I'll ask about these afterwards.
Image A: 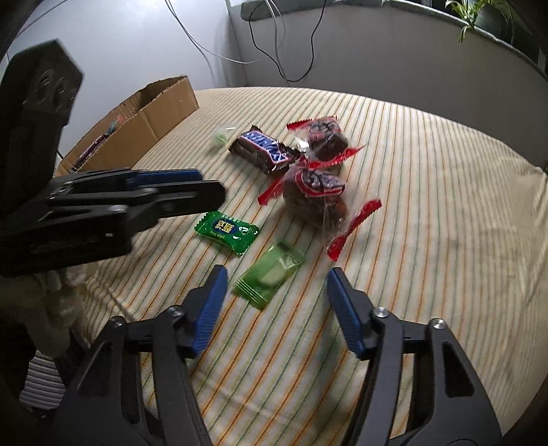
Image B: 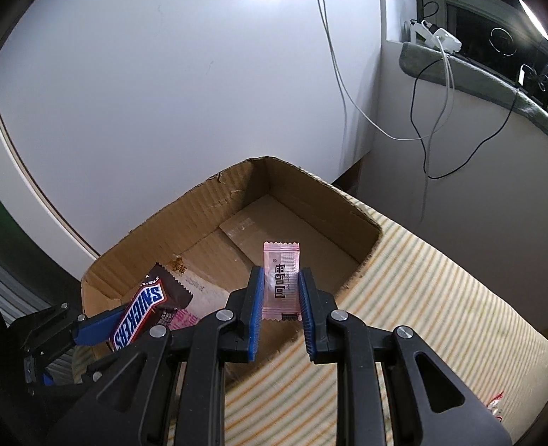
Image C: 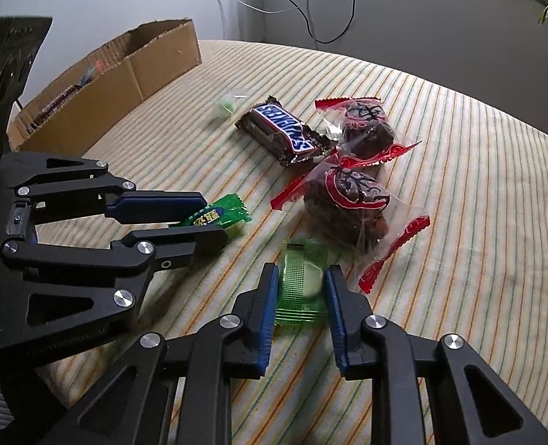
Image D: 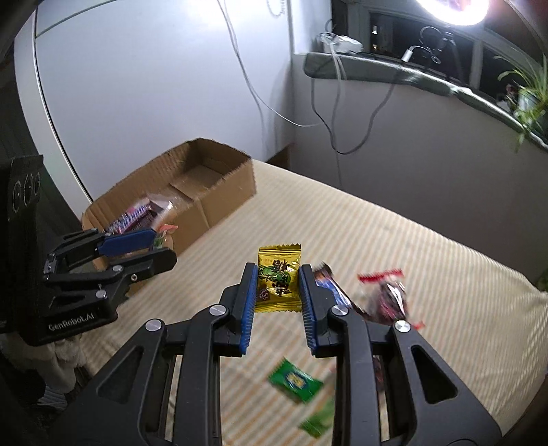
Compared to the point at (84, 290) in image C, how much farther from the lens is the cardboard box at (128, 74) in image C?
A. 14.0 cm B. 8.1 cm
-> A
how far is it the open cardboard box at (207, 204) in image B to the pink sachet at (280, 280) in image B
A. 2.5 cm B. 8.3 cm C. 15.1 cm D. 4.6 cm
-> C
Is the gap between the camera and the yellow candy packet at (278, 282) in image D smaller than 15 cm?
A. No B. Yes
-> B
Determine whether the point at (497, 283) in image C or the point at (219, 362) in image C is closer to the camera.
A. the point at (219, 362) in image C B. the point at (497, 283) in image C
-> A
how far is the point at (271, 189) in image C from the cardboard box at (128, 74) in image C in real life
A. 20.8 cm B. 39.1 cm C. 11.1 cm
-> A
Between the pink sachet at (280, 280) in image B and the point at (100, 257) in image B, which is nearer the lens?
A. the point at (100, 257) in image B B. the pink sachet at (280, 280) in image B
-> B
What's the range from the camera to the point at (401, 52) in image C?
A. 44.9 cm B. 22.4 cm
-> A
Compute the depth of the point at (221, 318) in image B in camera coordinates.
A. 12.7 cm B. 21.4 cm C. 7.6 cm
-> C
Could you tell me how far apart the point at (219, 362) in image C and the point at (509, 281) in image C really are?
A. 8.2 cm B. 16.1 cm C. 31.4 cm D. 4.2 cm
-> B
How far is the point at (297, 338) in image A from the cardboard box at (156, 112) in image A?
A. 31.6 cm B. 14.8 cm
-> A
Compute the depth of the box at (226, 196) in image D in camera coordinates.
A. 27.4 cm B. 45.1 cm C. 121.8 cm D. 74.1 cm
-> A
